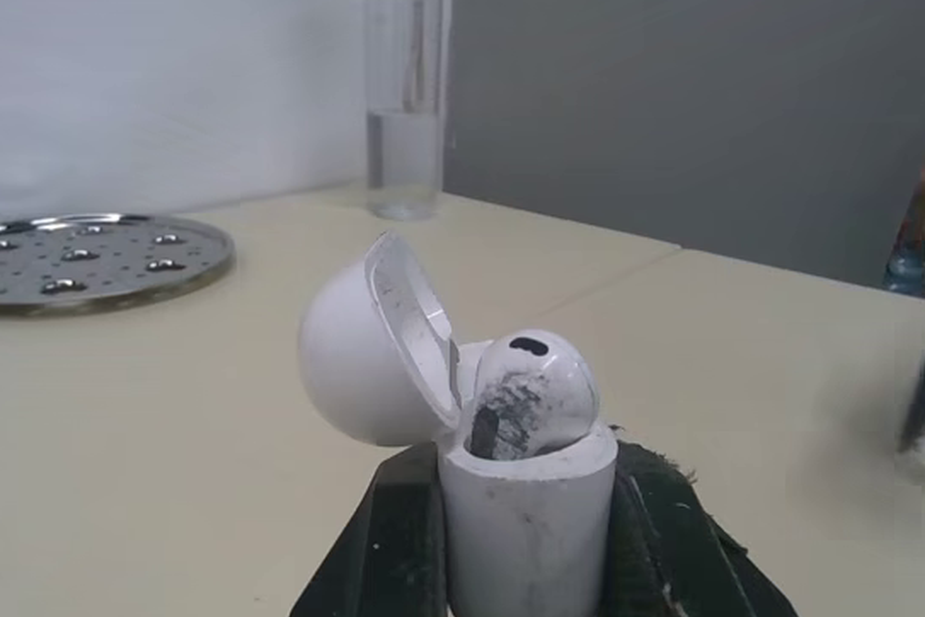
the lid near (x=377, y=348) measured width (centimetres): 1.9
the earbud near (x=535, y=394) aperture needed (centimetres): 1.4
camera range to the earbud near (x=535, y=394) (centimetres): 7.3
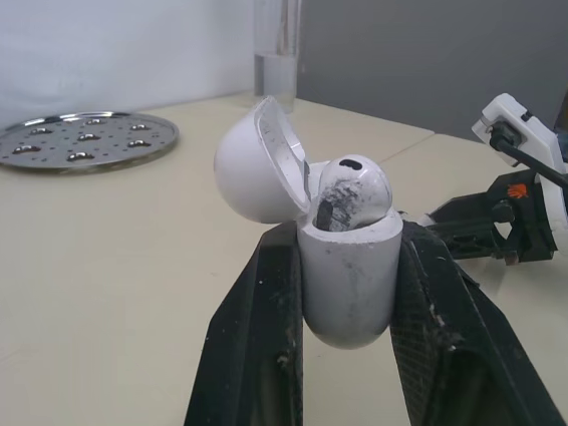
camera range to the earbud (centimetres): 7.4
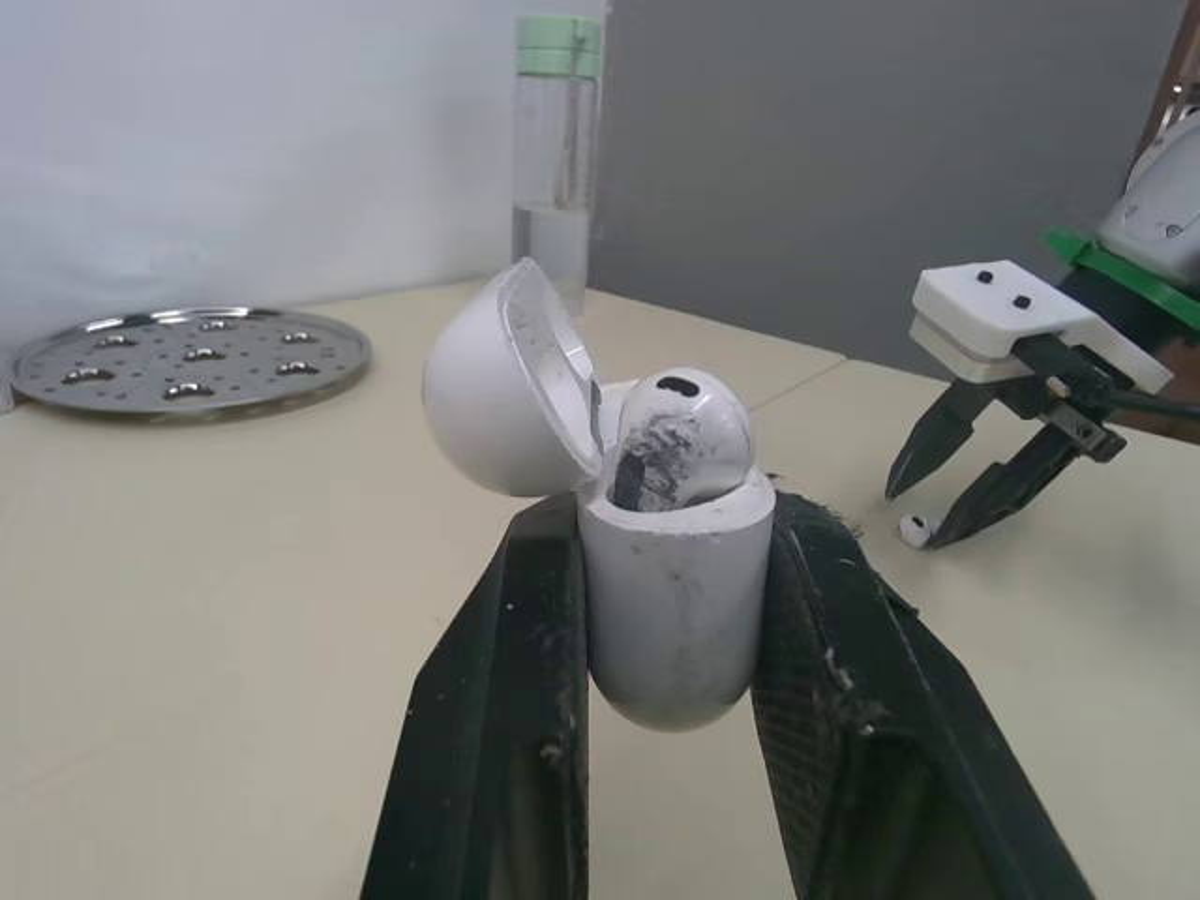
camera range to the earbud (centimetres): 7.3
